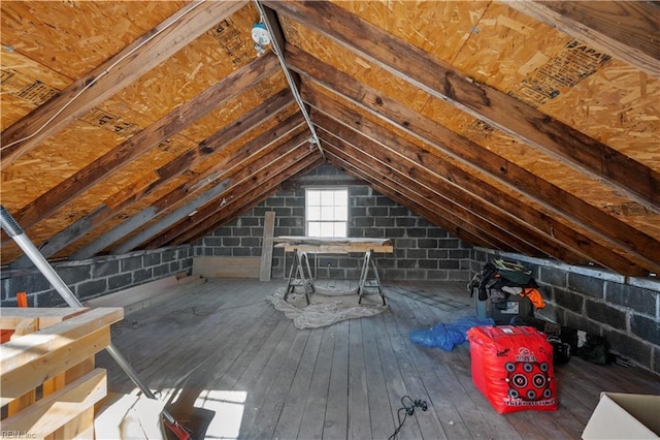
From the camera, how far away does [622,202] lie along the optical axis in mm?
1768

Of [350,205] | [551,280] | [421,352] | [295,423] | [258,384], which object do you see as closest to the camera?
[295,423]

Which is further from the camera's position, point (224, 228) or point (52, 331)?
point (224, 228)

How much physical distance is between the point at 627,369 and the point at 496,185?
2.06 metres

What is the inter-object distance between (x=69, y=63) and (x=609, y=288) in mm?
4709

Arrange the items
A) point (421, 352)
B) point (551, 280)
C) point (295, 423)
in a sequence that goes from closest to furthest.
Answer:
point (295, 423) → point (421, 352) → point (551, 280)

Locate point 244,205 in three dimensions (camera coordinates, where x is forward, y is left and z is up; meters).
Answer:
(6.21, 1.84, 0.32)

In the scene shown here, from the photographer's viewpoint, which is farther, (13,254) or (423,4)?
(13,254)

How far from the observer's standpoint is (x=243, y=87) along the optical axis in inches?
90.2

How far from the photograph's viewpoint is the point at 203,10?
153 cm

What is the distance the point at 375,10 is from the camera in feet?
4.62

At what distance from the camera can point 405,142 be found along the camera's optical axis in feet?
9.18

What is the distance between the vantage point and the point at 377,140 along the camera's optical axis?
2881 millimetres

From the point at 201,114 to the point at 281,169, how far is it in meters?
2.78

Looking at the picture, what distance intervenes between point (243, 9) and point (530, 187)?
7.39 feet

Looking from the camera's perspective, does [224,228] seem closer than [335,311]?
No

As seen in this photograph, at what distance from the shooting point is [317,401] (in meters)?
2.12

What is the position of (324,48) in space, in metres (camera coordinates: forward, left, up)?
(2.01, 0.04, 1.20)

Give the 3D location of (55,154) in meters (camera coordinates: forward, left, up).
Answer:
(2.03, 1.95, 0.46)

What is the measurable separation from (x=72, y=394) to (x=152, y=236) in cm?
384

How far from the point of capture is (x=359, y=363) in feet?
8.87

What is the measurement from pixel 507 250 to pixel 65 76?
5596 millimetres

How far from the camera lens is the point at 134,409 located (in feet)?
3.88
